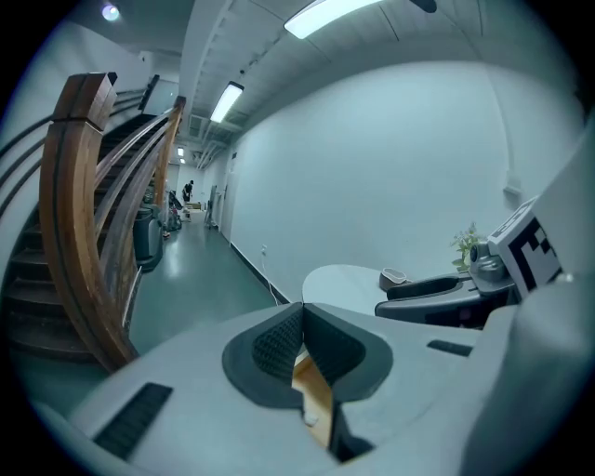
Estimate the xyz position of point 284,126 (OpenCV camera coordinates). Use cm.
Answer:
(-16.8, -123.7, 135.1)

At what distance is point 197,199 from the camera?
12.390ft

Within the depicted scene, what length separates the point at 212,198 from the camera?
3.15m

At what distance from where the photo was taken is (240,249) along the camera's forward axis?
6.983ft

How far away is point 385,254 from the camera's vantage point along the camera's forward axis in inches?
27.03

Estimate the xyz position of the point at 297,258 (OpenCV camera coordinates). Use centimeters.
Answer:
(-2.4, 19.8, 118.7)

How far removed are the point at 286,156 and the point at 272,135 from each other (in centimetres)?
55.6

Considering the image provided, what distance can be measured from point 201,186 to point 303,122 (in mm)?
4182

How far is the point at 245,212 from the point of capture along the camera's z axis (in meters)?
1.98

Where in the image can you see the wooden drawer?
(316, 395)

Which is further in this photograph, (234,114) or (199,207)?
(199,207)

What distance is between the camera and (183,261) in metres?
1.57

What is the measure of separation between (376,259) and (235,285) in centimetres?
142.0

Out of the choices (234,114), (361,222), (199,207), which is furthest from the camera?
(199,207)

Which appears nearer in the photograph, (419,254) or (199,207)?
(419,254)

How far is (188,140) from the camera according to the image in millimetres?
2664

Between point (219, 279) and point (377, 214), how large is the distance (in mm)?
1685

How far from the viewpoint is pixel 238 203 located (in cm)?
223.1
